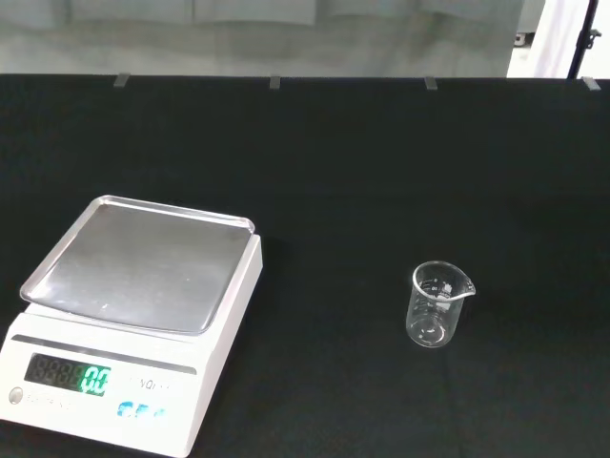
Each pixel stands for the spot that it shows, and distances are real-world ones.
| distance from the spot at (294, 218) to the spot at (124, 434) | 0.34m |
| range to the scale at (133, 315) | 0.53m |
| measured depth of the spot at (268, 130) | 0.89m |
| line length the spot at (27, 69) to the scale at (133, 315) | 0.79m |
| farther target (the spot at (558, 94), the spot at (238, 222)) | The spot at (558, 94) |
